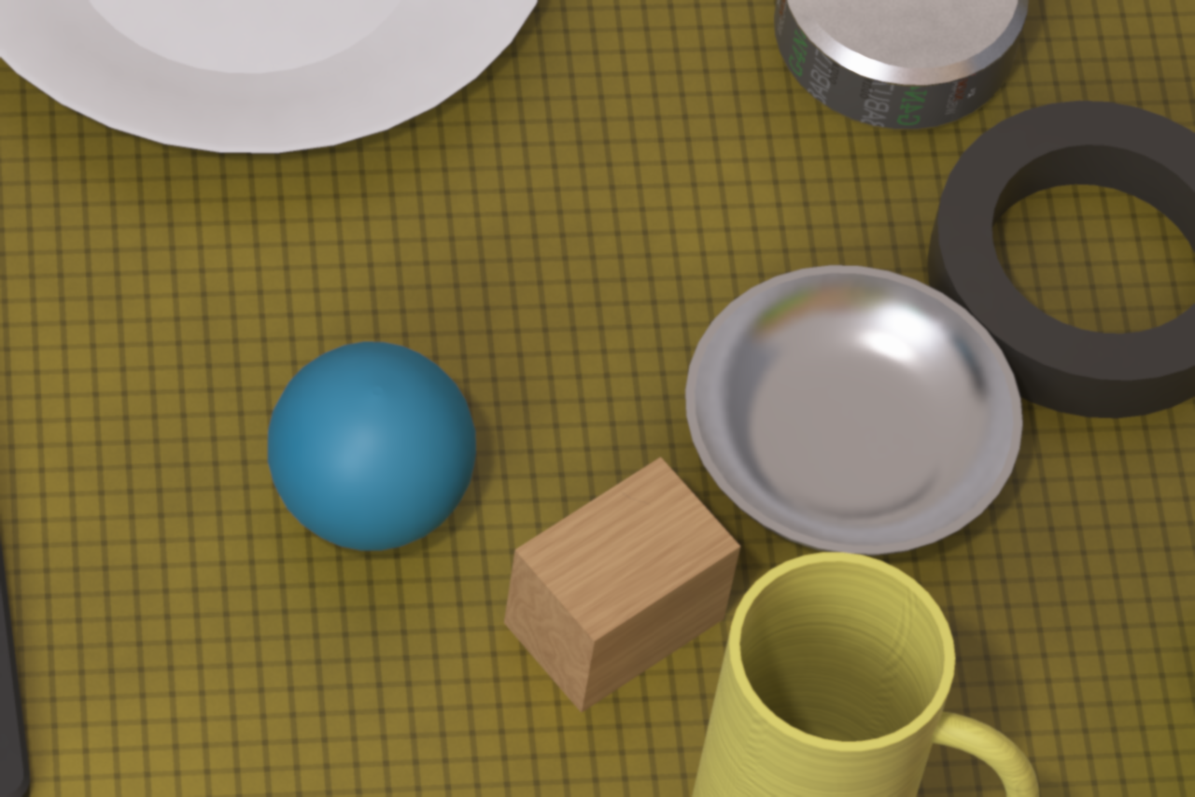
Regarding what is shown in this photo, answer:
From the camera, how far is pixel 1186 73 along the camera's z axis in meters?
1.768

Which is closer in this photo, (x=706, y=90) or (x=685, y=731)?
(x=685, y=731)

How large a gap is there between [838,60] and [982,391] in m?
0.129

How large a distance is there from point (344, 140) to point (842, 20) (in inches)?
6.92

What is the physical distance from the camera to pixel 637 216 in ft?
5.627

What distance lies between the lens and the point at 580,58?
1.748m

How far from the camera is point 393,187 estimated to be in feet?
5.619

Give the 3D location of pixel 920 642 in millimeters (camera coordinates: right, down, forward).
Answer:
(97, 73, 1527)

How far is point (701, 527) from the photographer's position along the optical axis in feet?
5.244

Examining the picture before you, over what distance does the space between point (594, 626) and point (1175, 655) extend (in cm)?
20.1

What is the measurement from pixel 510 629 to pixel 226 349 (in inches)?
5.46

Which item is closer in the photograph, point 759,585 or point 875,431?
point 759,585

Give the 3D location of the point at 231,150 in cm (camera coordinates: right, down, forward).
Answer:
(-12.1, -8.2, 168.6)

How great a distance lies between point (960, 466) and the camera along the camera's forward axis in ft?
5.462

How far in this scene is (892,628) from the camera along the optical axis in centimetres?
153.7

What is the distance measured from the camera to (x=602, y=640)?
5.175ft

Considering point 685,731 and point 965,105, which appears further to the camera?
point 965,105
